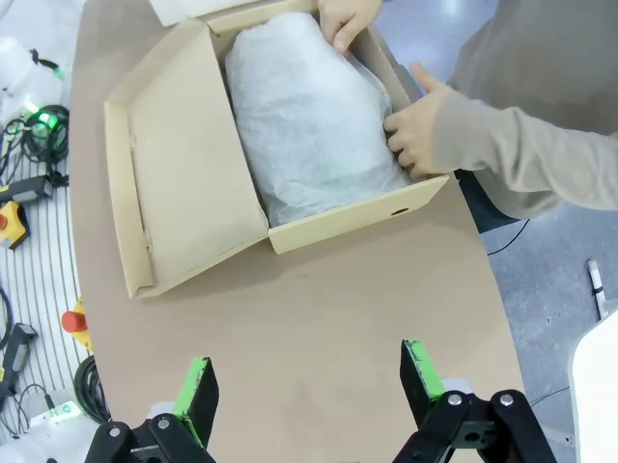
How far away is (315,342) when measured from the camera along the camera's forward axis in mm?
430

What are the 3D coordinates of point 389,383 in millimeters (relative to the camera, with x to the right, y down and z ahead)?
(111, 174, 403)

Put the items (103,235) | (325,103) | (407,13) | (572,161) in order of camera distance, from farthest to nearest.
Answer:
1. (407,13)
2. (103,235)
3. (325,103)
4. (572,161)

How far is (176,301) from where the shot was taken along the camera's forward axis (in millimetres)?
473

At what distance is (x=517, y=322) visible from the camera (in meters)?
1.183

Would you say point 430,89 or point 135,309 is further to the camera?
point 135,309

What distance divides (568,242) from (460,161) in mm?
1293

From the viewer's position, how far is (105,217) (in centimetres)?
51.5

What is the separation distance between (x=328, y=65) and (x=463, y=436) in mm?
393

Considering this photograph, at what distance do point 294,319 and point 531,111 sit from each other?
1.416 feet

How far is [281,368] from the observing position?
430mm

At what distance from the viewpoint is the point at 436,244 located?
1.398 ft

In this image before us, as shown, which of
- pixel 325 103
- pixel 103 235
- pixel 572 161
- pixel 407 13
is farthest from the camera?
pixel 407 13

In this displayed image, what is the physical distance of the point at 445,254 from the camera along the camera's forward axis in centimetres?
42.2

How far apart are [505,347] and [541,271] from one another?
1.083 meters

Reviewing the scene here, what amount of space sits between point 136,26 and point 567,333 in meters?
1.753

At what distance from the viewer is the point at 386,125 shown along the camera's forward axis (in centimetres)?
37.3

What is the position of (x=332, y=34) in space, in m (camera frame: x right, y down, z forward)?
(0.042, -0.265, 0.394)

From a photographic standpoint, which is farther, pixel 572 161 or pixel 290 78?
pixel 290 78

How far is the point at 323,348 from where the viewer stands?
0.427 meters

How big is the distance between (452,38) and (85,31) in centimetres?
162.8

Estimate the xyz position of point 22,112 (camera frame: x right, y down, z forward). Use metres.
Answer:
(-0.661, -0.311, 0.611)

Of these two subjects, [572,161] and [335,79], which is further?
[335,79]
